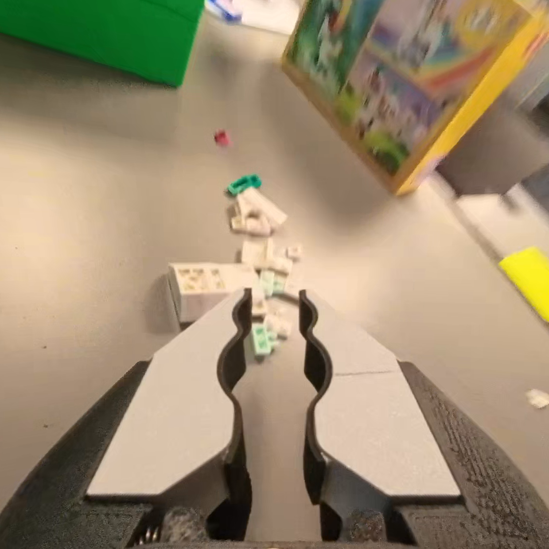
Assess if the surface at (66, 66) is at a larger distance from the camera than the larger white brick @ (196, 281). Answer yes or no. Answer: yes
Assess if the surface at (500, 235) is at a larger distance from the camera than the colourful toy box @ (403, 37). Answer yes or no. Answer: yes
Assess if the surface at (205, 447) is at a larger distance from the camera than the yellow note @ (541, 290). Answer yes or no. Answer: no
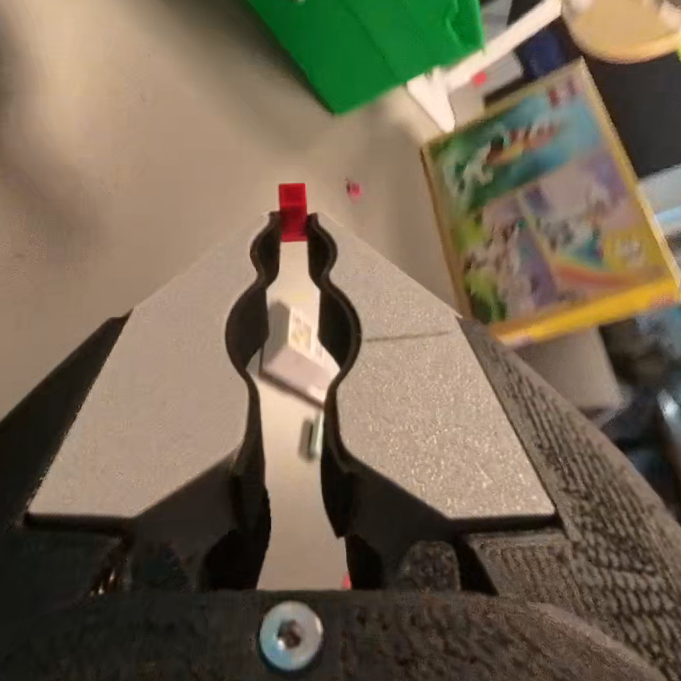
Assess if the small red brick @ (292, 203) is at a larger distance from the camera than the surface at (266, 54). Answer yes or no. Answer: no
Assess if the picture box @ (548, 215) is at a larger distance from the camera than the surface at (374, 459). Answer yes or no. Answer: yes
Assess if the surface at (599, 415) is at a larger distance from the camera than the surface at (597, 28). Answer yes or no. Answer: yes
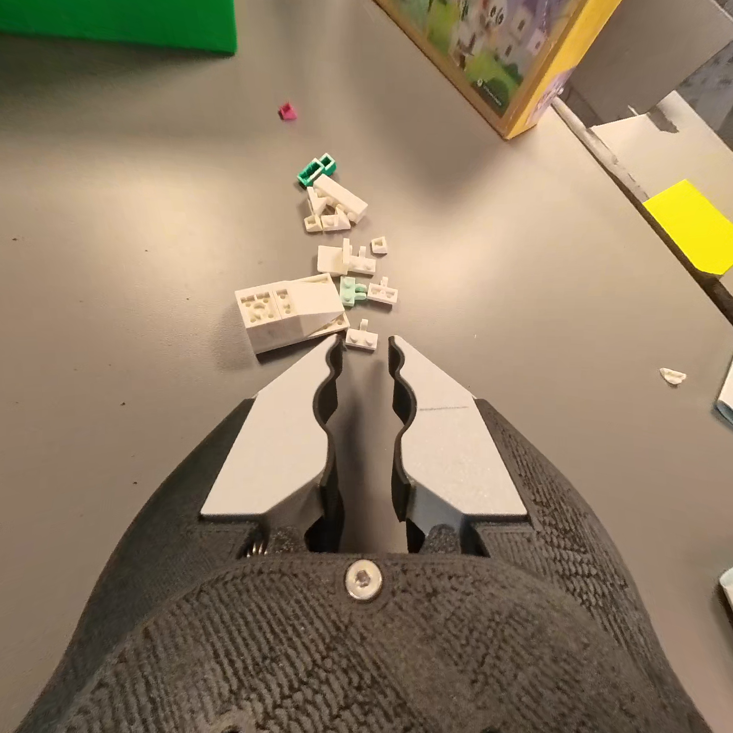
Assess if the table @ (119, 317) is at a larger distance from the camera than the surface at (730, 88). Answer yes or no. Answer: no
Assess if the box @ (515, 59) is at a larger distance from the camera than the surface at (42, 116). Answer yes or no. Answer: yes
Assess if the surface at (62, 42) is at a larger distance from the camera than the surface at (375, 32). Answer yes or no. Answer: no
